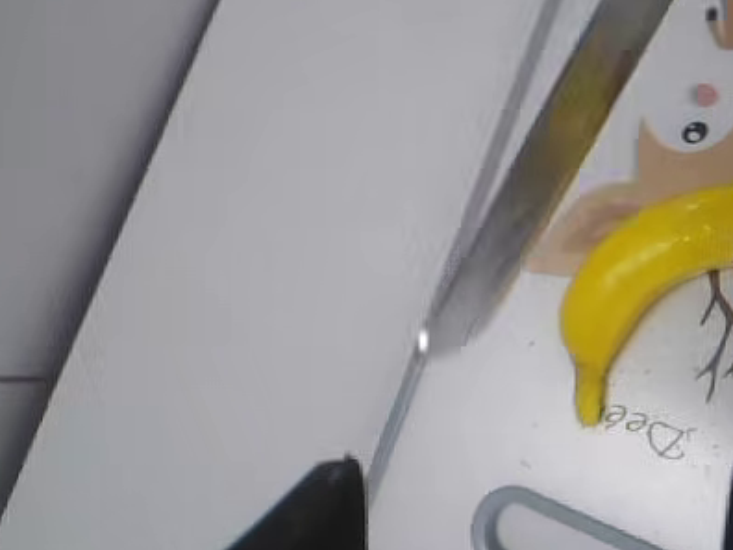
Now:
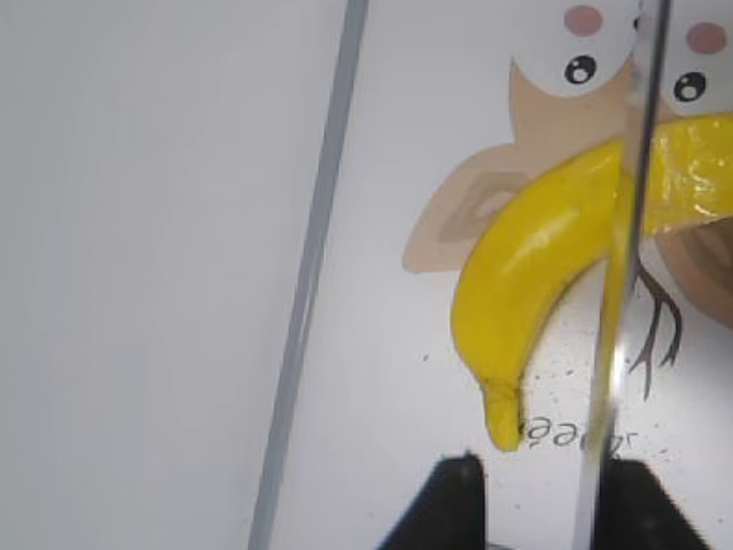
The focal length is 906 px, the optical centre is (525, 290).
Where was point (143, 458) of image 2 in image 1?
[295, 391]
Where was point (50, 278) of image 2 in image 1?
[252, 240]
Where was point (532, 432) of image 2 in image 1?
[609, 416]
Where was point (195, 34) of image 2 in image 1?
[398, 69]
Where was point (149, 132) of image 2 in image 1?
[349, 138]
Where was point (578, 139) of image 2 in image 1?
[684, 186]
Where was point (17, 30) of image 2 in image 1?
[265, 50]
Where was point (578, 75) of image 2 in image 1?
[692, 136]
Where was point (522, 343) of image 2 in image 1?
[615, 335]
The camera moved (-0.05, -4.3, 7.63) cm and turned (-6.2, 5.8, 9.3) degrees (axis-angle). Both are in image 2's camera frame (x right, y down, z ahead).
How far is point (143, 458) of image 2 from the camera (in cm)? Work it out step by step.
Match in image 1: (295, 391)
Lens distortion: small
Without the rotation = (295, 391) rotated by (6.2, -5.8, -9.3) degrees = (209, 339)
Shift in y = 339 − 458 = -119 px
Pixels from centre = 339 − 290 = 49 px
Depth = (focal length × move down − pixels from centre × move ahead) / shift = (906 × (-4.3) − 49 × 7.63) / (-119) = (-3895.8 − 373.87) / (-119) = -4269.67 / (-119) = 35.9 cm
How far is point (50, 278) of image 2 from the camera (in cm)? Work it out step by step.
Match in image 1: (252, 240)
Lens distortion: small
Without the rotation = (252, 240) rotated by (6.2, -5.8, -9.3) degrees = (133, 192)
Shift in y = 192 − 278 = -86 px
Pixels from centre = 192 − 290 = -98 px
Depth = (focal length × move down − pixels from centre × move ahead) / shift = (906 × (-4.3) − (-98) × 7.63) / (-86) = (-3895.8 − (-747.74)) / (-86) = -3148.06 / (-86) = 36.6 cm
